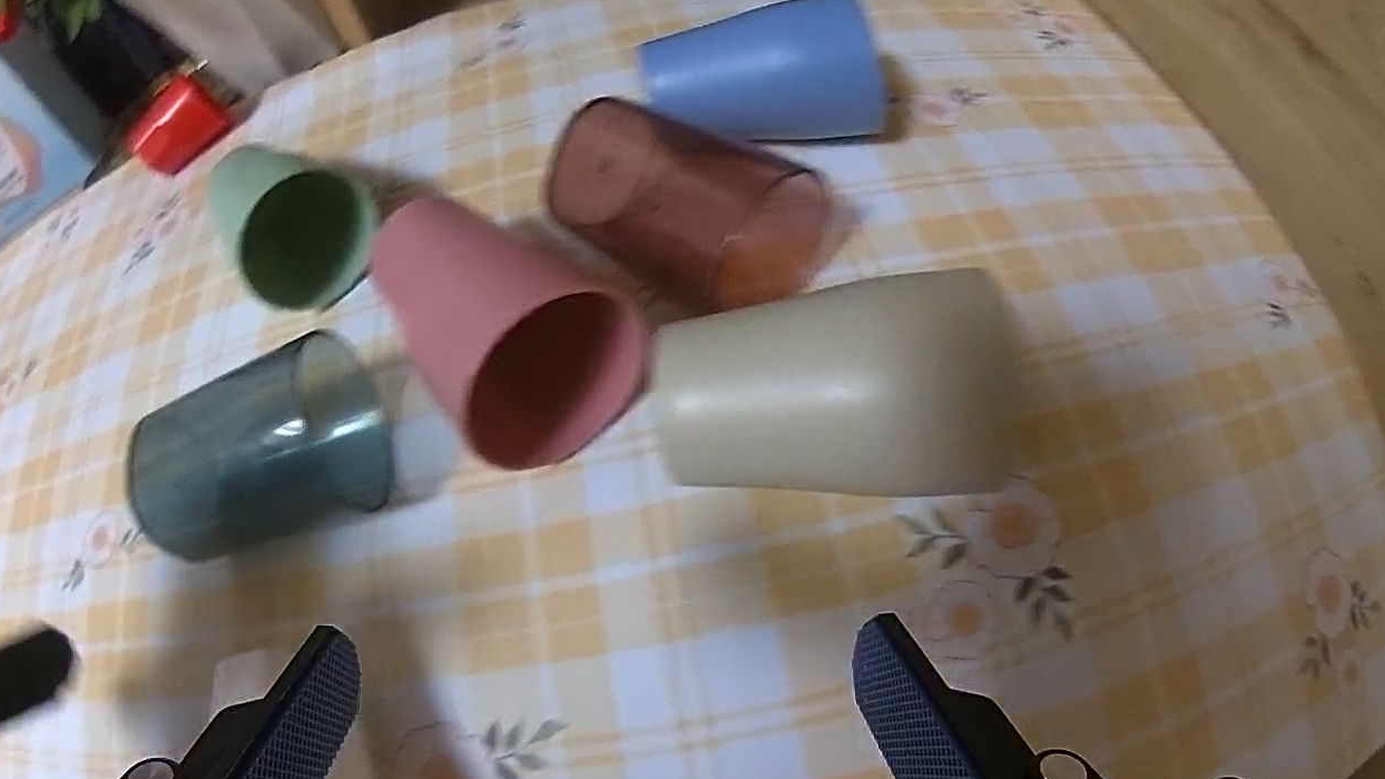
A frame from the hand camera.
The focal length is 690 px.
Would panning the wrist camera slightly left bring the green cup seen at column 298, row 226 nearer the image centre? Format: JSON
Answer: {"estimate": "yes"}
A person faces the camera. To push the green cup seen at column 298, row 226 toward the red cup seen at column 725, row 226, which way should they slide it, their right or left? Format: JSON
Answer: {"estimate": "left"}
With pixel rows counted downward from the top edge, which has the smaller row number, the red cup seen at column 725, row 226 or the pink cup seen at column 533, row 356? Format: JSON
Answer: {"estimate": "the red cup"}
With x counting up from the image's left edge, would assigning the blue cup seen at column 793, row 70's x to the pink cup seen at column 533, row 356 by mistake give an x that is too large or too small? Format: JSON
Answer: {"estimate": "too large"}
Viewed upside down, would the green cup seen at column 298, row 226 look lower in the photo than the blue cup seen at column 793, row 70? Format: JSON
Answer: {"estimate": "no"}
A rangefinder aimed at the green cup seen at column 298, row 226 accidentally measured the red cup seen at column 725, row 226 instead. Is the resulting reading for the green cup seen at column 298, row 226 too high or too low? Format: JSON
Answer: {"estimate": "too low"}
